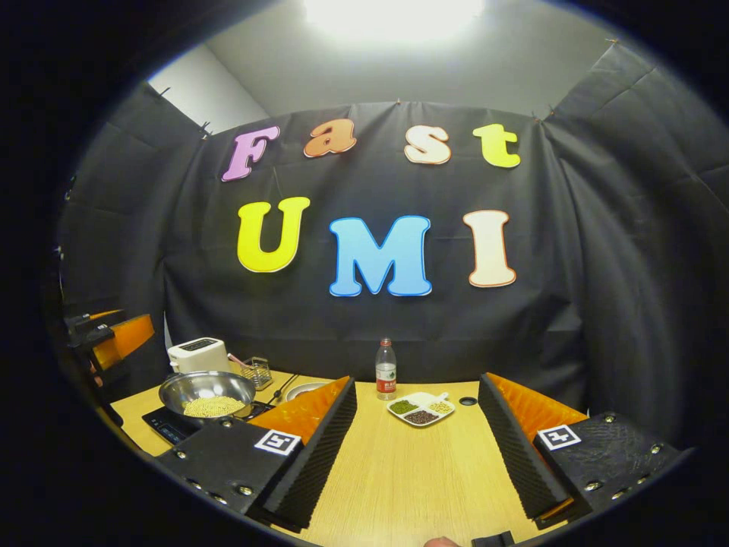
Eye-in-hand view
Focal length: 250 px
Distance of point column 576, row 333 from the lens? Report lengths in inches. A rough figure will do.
Around 22 inches

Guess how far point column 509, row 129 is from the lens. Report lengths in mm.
Around 779 millimeters

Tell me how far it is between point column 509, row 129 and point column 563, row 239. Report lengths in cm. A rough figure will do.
Around 65 centimeters

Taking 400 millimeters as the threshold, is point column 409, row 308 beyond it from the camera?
Yes

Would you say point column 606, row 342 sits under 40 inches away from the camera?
Yes

